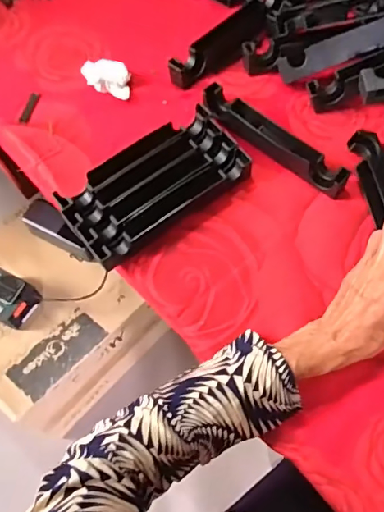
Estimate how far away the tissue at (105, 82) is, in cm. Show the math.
Endpoints: (80, 69), (130, 88)
Actual size ≈ 6.4 cm
Size in pixels = sqrt((130 - 80)^2 + (88 - 69)^2) = 53 px
Focal length ≈ 470 px
Depth = focal length * actual size / size in pixels = 470 * 6.4 / 53 = 56.8 cm
